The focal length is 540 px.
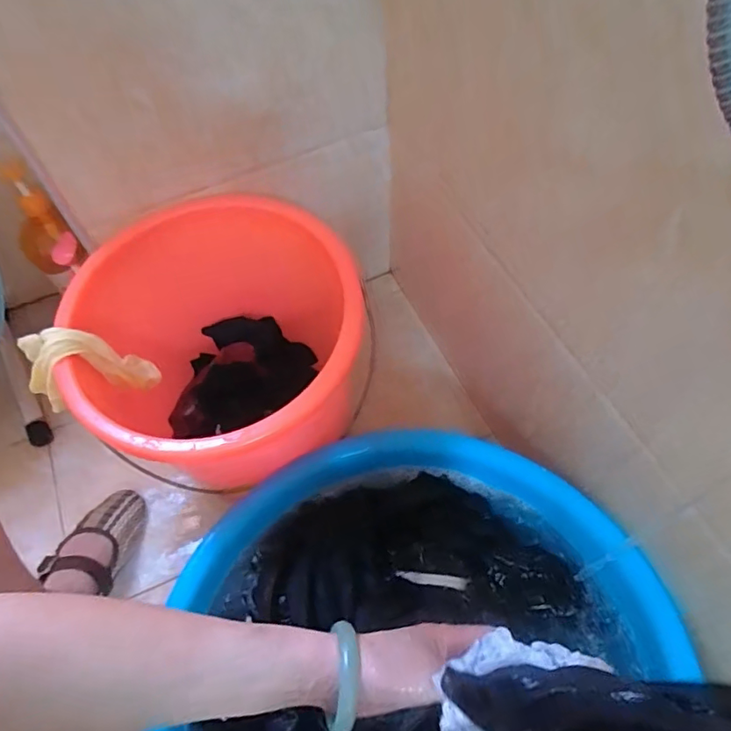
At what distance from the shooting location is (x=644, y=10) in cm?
31.6

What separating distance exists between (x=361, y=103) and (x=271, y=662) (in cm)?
61.4

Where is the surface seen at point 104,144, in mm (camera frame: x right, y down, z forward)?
(-281, -237, 584)

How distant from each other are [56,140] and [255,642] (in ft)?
1.741

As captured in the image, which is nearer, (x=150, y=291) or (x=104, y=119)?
(x=104, y=119)

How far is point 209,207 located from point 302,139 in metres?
0.148

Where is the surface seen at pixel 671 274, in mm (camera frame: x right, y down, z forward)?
(206, -61, 373)

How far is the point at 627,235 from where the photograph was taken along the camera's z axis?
0.390 meters

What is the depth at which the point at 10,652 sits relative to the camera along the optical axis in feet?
0.859

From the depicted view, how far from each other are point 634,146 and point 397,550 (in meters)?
0.412

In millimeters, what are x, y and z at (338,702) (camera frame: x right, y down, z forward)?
(-17, 214, 335)

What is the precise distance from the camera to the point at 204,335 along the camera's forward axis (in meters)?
0.751

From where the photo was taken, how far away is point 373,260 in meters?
0.871

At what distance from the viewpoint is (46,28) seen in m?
0.477

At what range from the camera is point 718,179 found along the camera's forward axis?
0.308m

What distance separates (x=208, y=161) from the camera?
64.4 centimetres

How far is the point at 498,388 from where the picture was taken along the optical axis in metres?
0.717

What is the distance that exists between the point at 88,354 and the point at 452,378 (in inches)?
19.41

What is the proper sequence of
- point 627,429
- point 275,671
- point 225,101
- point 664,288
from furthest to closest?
point 225,101, point 627,429, point 664,288, point 275,671

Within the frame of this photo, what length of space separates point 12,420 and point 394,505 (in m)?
0.638

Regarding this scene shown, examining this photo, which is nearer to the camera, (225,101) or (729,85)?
(729,85)

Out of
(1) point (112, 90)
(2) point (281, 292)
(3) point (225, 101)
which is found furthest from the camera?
(2) point (281, 292)
